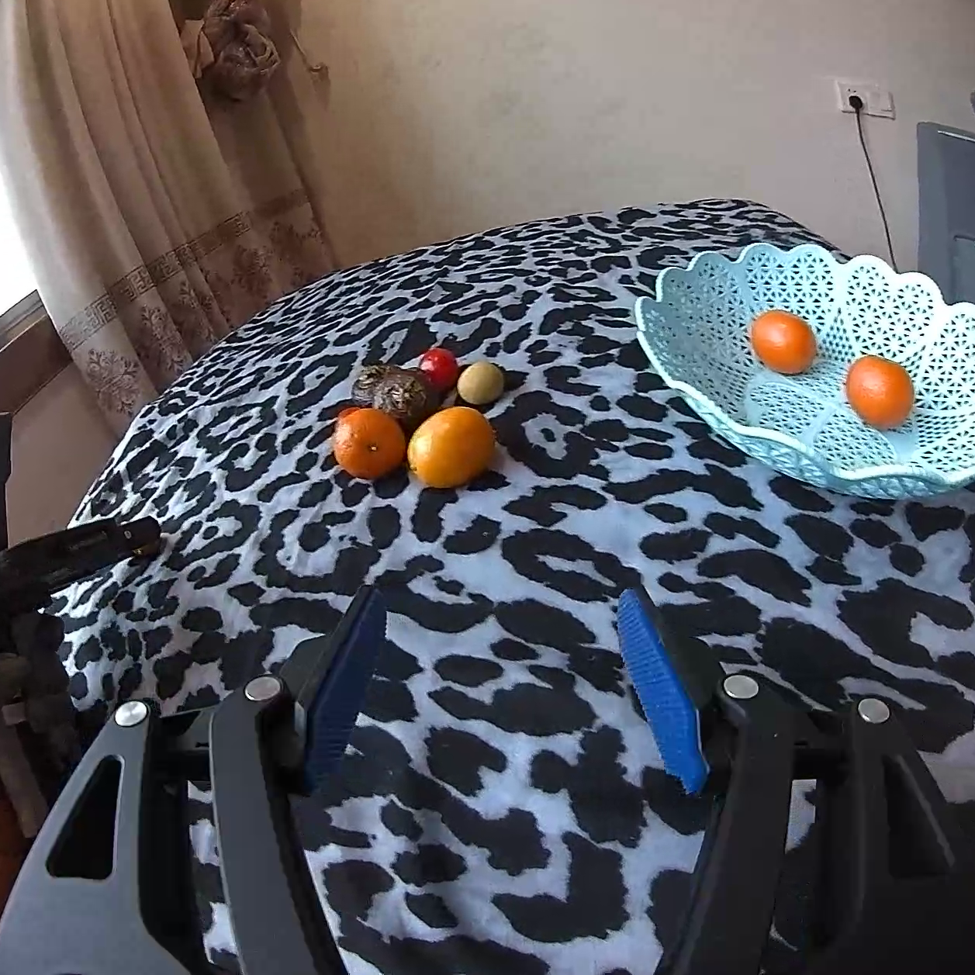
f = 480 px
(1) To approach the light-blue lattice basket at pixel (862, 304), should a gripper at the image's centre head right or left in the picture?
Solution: right
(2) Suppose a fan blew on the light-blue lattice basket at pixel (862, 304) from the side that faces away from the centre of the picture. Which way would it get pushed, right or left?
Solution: left
